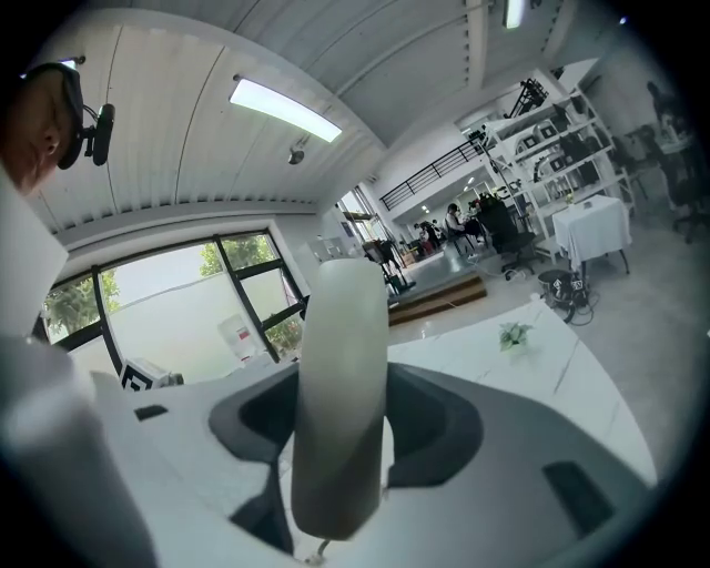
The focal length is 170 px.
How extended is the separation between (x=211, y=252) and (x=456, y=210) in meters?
4.963

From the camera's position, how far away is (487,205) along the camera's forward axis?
2.031m

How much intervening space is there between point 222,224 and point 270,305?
1398mm

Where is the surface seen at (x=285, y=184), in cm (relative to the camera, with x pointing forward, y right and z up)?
(243.4, -102.2, 164.4)

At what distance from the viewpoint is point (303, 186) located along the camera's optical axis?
2757mm

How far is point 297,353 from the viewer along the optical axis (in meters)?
2.487

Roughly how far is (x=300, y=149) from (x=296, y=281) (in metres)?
2.047

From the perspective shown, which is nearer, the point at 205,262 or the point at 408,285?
the point at 205,262

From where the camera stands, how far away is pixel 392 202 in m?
4.872

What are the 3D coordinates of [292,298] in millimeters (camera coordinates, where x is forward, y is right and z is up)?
(2838, -968, -255)

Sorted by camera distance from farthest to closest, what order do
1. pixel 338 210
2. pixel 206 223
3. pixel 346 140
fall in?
pixel 338 210 > pixel 346 140 > pixel 206 223

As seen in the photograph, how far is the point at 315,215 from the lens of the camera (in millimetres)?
3551

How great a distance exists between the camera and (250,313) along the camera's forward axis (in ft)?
6.919

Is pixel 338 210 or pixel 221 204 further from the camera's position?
pixel 338 210

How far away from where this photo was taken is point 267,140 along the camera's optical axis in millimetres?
1454

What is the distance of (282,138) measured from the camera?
1.527 meters

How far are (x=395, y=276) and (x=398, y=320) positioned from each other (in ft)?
4.533
